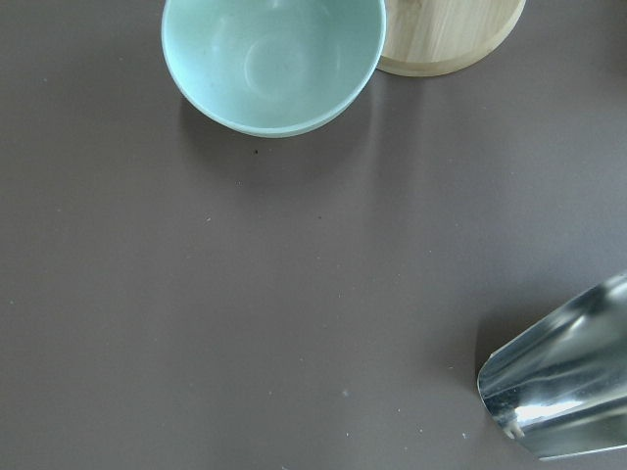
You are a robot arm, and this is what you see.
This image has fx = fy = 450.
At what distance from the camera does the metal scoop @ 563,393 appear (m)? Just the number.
0.270
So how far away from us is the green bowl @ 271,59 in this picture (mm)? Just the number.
322
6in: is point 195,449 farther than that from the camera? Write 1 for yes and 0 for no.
1
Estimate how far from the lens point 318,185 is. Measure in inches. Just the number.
12.4
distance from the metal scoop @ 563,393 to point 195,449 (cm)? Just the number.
23.7
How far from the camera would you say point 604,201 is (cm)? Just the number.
30.1
